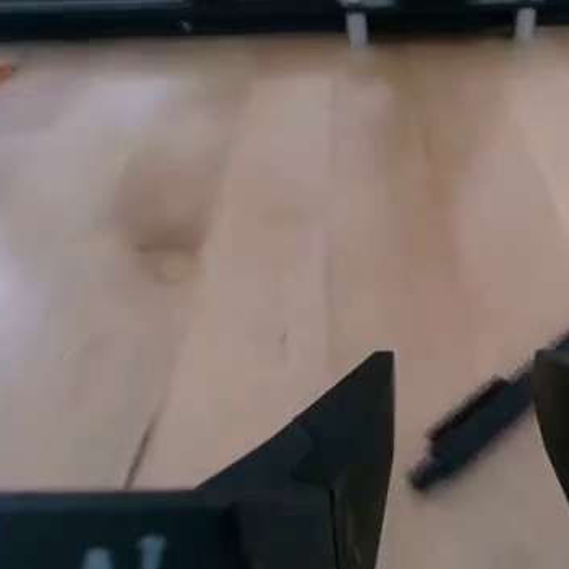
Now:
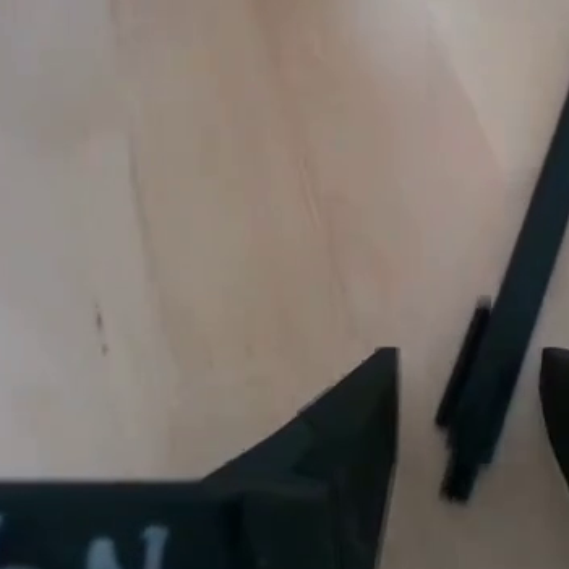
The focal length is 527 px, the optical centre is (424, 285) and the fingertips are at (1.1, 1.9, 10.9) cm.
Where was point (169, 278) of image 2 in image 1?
[343, 323]
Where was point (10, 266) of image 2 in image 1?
[229, 288]
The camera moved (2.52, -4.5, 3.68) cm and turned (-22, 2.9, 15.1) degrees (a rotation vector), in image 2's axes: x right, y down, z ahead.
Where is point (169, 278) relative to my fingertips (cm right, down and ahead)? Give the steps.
In image 1: (343, 323)
Lens distortion: small
Corrected for the turn = (343, 323) rotated by (22, -2.9, -15.1) degrees = (297, 142)
Shift in y = 142 - 278 = -136 px
Pixels from centre = 142 - 285 = -143 px
Depth = (focal length × move down - pixels from centre × move ahead) / shift = (527 × (-4.5) - (-143) × 3.68) / (-136) = (-2371.5 - (-526.24)) / (-136) = -1845.26 / (-136) = 13.6 cm
Right of the camera = (x - centre x) × depth / focal length = (169 - 424) × 13.6 / 527 = -6.6 cm
Down from the camera = (y - centre y) × depth / focal length = (278 - 285) × 13.6 / 527 = -0.2 cm
Offset = (right, down, depth) - fingertips = (-6.6, -0.2, 13.6) - (1.1, 1.9, 10.9) = (-7.7, -2.1, 2.7) cm
Between the fingers? no
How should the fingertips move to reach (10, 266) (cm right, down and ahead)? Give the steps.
In image 1: (229, 288)
Lens distortion: small
Corrected for the turn = (229, 288) rotated by (22, -2.9, -15.1) degrees = (166, 137)
Shift in x = 166 - 10 = 156 px
Pixels from centre = 166 - 424 = -258 px
Depth = (focal length × move right - pixels from centre × move ahead) / shift = (527 × 2.52 - (-258) × 3.68) / 156 = (1328.04 - (-949.44)) / 156 = 2277.48 / 156 = 14.6 cm
Right of the camera = (x - centre x) × depth / focal length = (10 - 424) × 14.6 / 527 = -11.5 cm
Down from the camera = (y - centre y) × depth / focal length = (266 - 285) × 14.6 / 527 = -0.5 cm
Offset = (right, down, depth) - fingertips = (-11.5, -0.5, 14.6) - (1.1, 1.9, 10.9) = (-12.6, -2.4, 3.7) cm
Between the fingers? no
